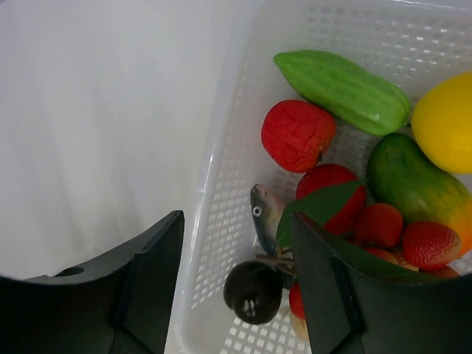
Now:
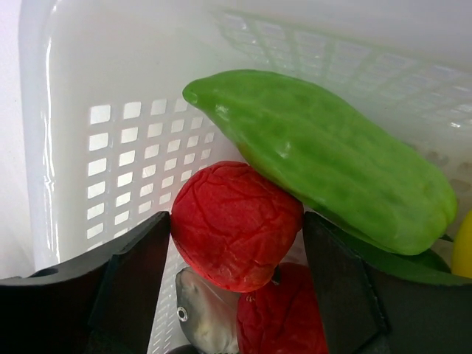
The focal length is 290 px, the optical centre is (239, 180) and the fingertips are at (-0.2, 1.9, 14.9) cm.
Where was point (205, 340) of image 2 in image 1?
[274, 225]
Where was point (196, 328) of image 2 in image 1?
[268, 217]
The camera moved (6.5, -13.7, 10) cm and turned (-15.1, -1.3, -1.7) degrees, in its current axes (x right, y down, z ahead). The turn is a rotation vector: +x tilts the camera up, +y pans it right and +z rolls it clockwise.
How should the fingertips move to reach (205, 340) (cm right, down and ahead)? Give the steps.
Same point in image 1: (274, 225)
Lens distortion: small
With the camera's turn undone = (274, 225) rotated by (15.1, 1.3, 1.7) degrees = (280, 149)
Shift in y = 149 - 340 = -191 px
Pixels from centre = 149 - 180 = -31 px
Depth = (focal length * move down - pixels from centre * move ahead) / shift = (290 * (-13.7) - (-31) * 10) / (-191) = (-3973 - (-310)) / (-191) = -3663 / (-191) = 19.2 cm
Right of the camera = (x - centre x) * depth / focal length = (205 - 239) * 19.2 / 290 = -2.3 cm
Down from the camera = (y - centre y) * depth / focal length = (340 - 180) * 19.2 / 290 = 10.6 cm
From the fingertips = (right, down, depth) - fingertips = (-2.3, 10.6, 19.2) - (-0.2, 1.9, 14.9) = (-2.1, 8.7, 4.3) cm
Between the fingers? no
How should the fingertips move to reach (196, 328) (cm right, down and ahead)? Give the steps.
Same point in image 1: (268, 217)
Lens distortion: small
With the camera's turn undone = (268, 217) rotated by (15.1, 1.3, 1.7) degrees = (275, 141)
Shift in y = 141 - 328 = -187 px
Pixels from centre = 141 - 180 = -39 px
Depth = (focal length * move down - pixels from centre * move ahead) / shift = (290 * (-13.7) - (-39) * 10) / (-187) = (-3973 - (-390)) / (-187) = -3583 / (-187) = 19.2 cm
Right of the camera ≈ -2.8 cm
Down from the camera ≈ 10.0 cm
From the fingertips = (right, down, depth) - fingertips = (-2.8, 10.0, 19.2) - (-0.2, 1.9, 14.9) = (-2.6, 8.1, 4.3) cm
Between the fingers? no
